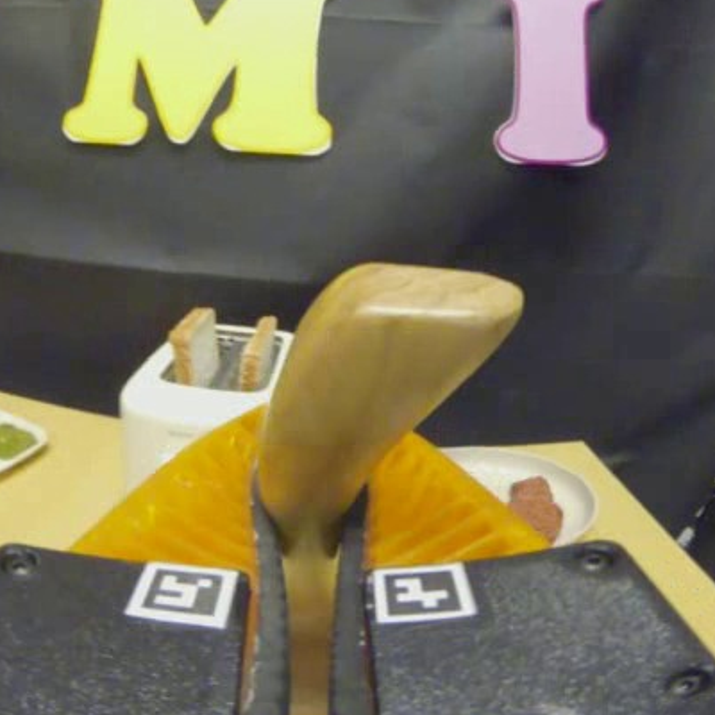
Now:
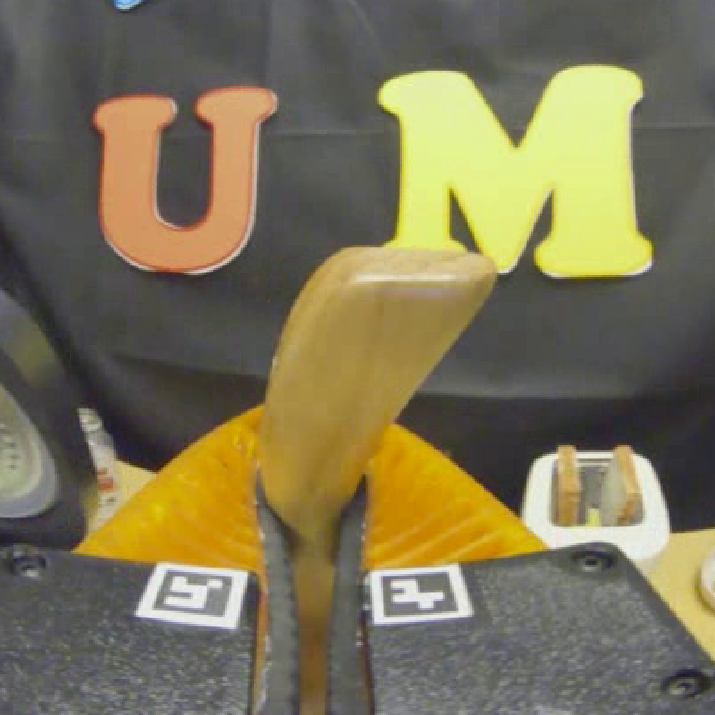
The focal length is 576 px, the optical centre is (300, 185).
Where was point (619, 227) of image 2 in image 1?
[299, 107]
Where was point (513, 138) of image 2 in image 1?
[205, 16]
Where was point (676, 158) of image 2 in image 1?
[367, 47]
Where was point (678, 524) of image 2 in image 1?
hidden
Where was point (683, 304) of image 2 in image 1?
[362, 190]
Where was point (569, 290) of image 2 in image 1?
[244, 165]
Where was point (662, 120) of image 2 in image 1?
[358, 12]
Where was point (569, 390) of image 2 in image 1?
[245, 271]
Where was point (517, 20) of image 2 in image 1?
out of view
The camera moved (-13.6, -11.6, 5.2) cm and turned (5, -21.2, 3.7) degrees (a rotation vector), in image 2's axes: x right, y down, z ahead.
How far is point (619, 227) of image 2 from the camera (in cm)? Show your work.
Match in image 1: (299, 107)
Lens distortion: too large to triangulate
Depth ≈ 61.6 cm
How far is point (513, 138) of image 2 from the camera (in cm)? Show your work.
Match in image 1: (205, 16)
Lens distortion: too large to triangulate
Depth ≈ 67.9 cm
